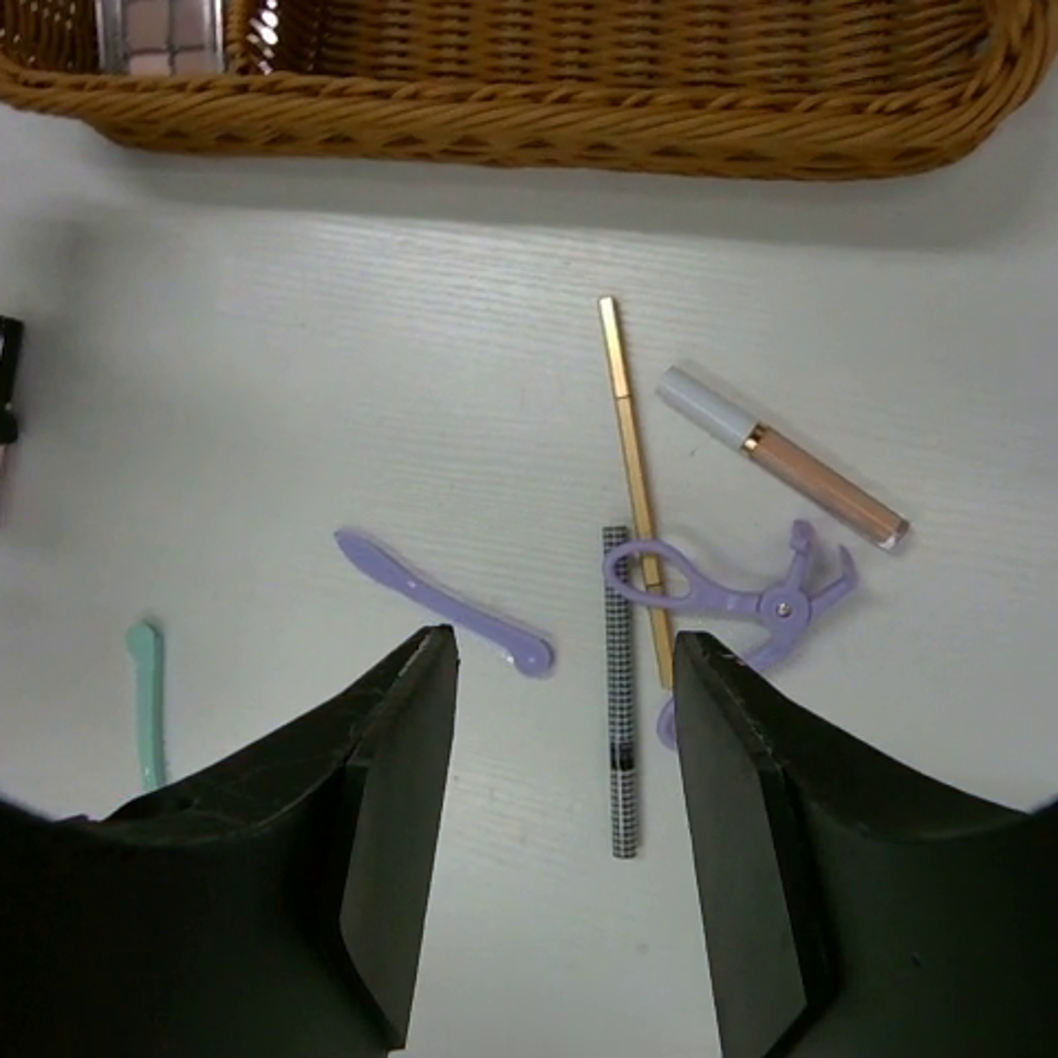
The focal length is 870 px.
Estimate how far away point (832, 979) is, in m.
0.063
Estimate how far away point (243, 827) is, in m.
0.065
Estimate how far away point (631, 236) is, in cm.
33.8
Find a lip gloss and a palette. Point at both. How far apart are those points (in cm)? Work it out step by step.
Lip gloss: at (693, 397), depth ≈ 32.4 cm
Palette: at (150, 38), depth ≈ 35.1 cm
Difference across the image ≈ 26.5 cm
Depth difference = 35.1 − 32.4 = 2.7 cm
Straight-line distance = √(difference across the image² + depth difference²) = √(26.5² + 2.7²) = 26.6 cm
